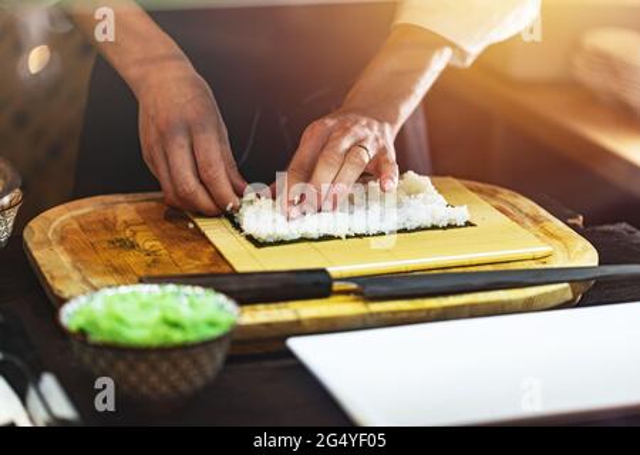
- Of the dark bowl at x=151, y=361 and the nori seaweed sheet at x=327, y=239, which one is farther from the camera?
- The nori seaweed sheet is more distant.
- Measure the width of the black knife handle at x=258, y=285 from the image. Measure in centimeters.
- Roughly 2.2 centimeters.
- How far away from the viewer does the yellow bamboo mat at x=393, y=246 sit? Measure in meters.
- 1.358 meters.
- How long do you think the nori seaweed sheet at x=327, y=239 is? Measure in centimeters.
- Roughly 20.4 centimeters.
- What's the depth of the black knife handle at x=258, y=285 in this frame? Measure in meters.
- Its depth is about 1.225 meters.
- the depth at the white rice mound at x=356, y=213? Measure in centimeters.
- 140.1 centimeters, roughly.
